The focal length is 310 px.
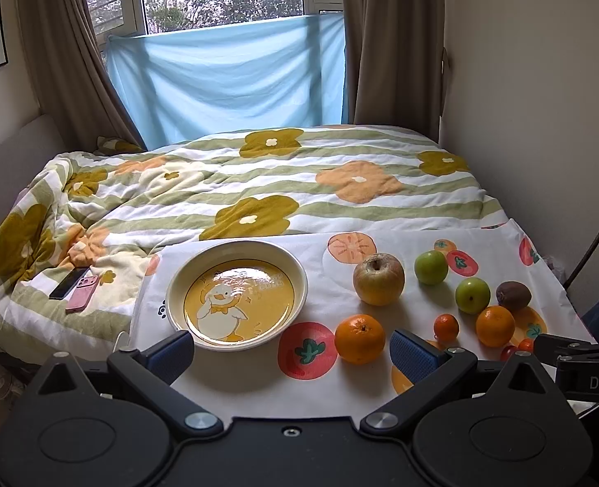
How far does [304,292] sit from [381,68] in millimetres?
1409

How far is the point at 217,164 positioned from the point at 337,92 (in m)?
0.866

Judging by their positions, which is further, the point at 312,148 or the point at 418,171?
the point at 312,148

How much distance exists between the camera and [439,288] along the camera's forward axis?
0.442 meters

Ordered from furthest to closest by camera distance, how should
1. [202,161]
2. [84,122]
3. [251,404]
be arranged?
[84,122]
[202,161]
[251,404]

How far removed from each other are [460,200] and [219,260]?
0.812m

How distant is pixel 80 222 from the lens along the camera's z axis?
3.092 ft

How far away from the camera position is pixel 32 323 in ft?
1.950

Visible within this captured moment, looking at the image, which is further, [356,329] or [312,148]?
[312,148]

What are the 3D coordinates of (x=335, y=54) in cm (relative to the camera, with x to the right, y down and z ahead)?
(20.3, -104.4, 146.0)

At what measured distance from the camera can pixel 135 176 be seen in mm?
1118

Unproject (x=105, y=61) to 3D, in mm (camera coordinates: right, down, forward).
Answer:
(-1076, -1057, 1251)

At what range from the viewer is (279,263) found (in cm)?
47.3

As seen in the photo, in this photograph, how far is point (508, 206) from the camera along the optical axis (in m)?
1.054

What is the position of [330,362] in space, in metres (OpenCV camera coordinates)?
(0.039, 0.147, 0.361)

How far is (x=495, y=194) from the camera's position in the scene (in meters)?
1.132

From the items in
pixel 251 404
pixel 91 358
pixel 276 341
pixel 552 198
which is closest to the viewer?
pixel 251 404

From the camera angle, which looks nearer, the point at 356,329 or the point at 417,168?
the point at 356,329

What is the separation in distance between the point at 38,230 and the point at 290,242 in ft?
2.989

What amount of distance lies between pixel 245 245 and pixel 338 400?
0.278m

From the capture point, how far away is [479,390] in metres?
0.083

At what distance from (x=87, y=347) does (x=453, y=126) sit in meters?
1.756

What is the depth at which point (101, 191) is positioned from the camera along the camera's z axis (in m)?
1.057
